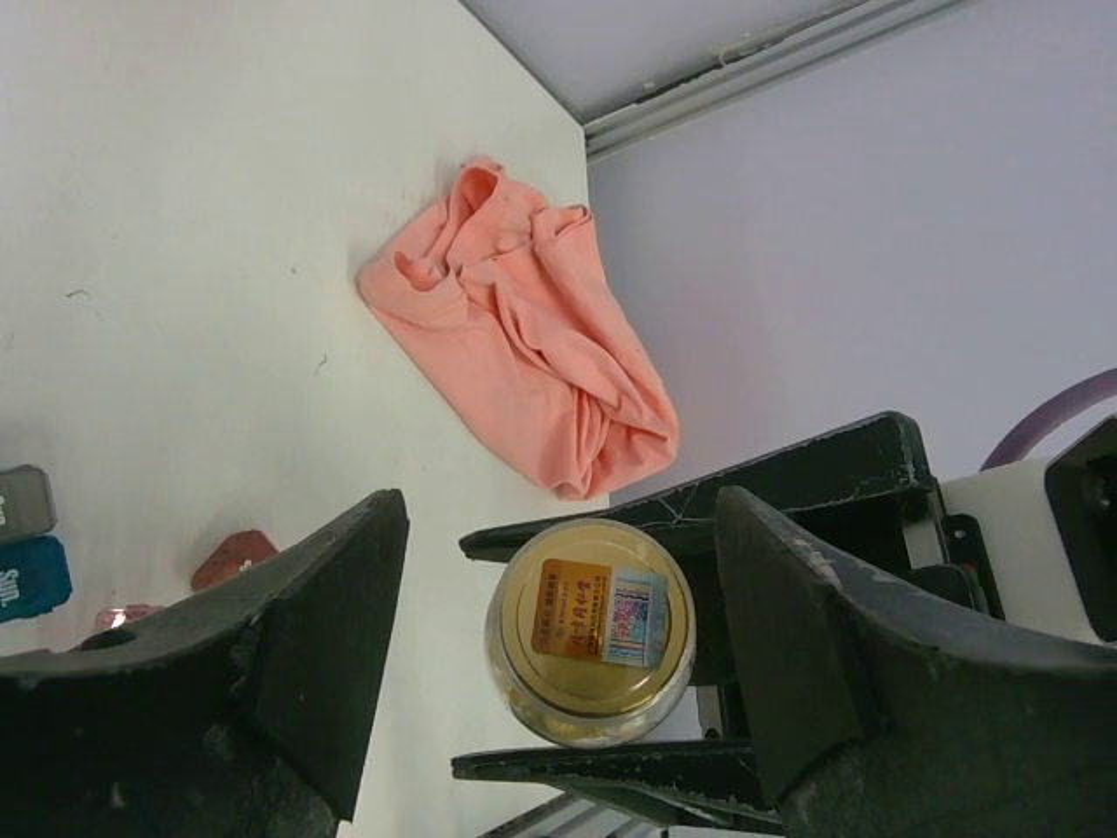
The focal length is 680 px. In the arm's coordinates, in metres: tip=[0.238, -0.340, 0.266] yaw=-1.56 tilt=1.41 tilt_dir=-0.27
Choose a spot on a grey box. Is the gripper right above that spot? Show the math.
Grey box: at (28, 515)
Where the gripper would land: (41, 582)
Offset right in the image: about -0.010 m
Offset up in the image: about 0.023 m
Image right, in the arm's axes = (cos(yaw), sin(yaw)) = (cos(-1.56), sin(-1.56)) = (0.011, -1.000)
Image up, in the arm's axes = (-sin(yaw), cos(yaw)) = (1.000, 0.011)
Move = offset right * image right + offset up * image up = -0.010 * (0.011, -1.000) + 0.023 * (1.000, 0.011) = (0.023, 0.010) m
Target = tip + move = (0.238, -0.340) + (0.023, 0.010) = (0.261, -0.330) m
Length of the move = sqrt(0.023^2 + 0.010^2) = 0.025 m
Lined up (within 0.02 m)? 0.025 >= 0.02, so no
